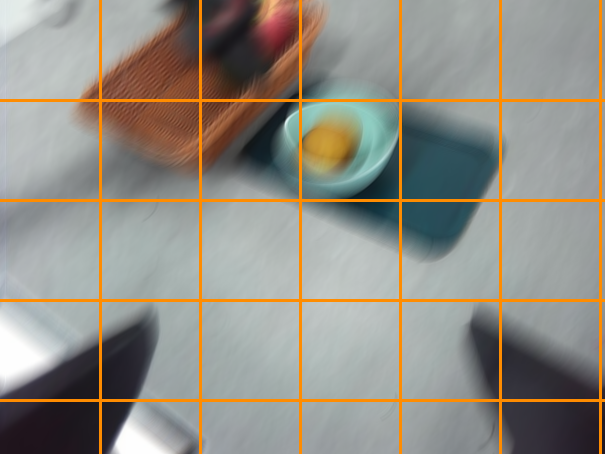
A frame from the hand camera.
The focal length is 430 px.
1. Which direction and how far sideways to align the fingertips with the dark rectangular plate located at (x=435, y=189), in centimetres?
13.2 to the right
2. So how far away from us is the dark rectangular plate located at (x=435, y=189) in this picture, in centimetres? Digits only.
45.2
